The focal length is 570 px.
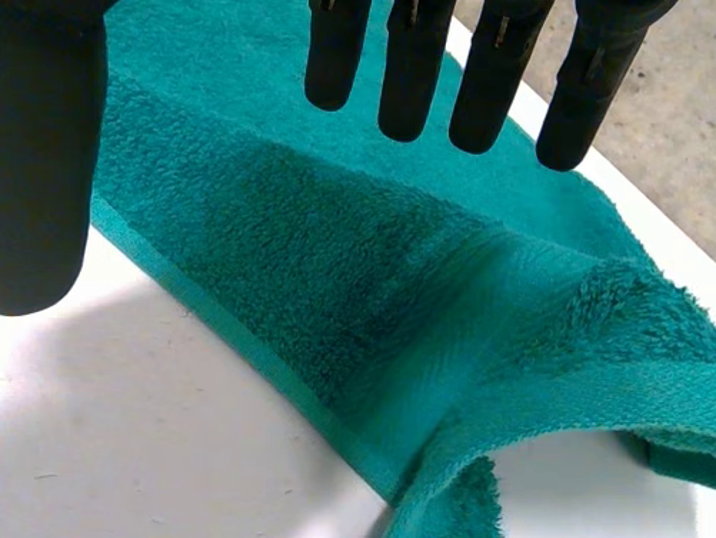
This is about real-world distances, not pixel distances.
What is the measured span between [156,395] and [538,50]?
0.61 m

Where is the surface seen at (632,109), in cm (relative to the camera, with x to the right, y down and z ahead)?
(27.6, -16.1, 58.3)

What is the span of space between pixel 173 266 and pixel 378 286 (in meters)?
0.07

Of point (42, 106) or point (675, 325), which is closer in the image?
point (42, 106)

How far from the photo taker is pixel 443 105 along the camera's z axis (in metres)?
0.38

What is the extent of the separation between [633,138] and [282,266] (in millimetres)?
527

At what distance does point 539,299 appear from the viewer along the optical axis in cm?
17.3

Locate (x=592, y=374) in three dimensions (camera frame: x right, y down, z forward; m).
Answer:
(0.055, 0.025, 0.135)

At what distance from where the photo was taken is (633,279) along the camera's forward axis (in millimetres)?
158

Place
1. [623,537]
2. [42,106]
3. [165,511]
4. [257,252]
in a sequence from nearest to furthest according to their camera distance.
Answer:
[42,106], [165,511], [257,252], [623,537]

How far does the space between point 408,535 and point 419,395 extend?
4.5 centimetres

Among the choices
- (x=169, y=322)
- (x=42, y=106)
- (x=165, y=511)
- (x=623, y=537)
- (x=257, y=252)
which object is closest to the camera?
(x=42, y=106)

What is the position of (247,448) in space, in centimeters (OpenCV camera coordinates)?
(-2.8, 4.6, 14.2)

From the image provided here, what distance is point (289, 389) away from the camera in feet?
0.52

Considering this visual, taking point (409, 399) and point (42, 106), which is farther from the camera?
point (409, 399)

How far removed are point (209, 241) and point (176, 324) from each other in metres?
0.03

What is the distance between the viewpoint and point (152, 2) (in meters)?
0.26

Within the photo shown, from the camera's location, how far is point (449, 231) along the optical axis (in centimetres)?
19.5

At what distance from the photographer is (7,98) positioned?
2.33 inches

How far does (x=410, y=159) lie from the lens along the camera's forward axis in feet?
0.99

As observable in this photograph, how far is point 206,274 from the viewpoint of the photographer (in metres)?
0.17

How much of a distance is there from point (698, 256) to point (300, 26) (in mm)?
442

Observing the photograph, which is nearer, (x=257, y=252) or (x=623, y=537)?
(x=257, y=252)
